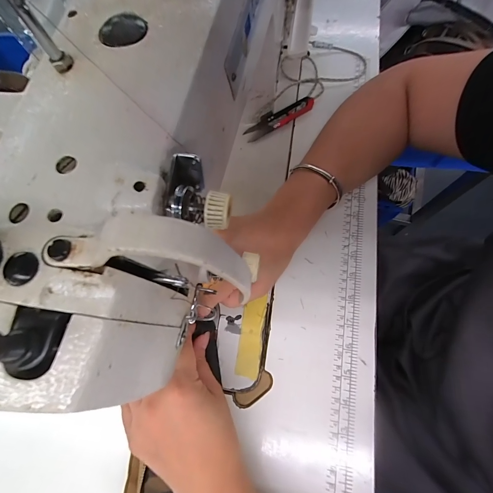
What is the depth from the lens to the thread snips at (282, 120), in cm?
37.7
